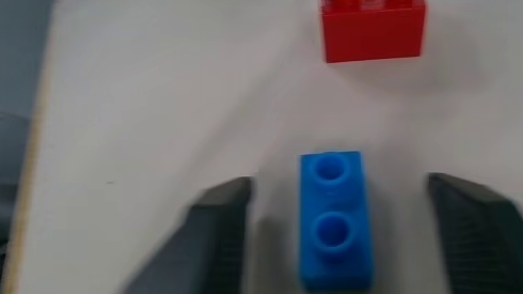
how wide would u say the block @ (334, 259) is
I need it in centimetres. Just about 1.5 centimetres.
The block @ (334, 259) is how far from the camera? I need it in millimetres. Around 89 millimetres.
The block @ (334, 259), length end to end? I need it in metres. 0.032 metres or so.
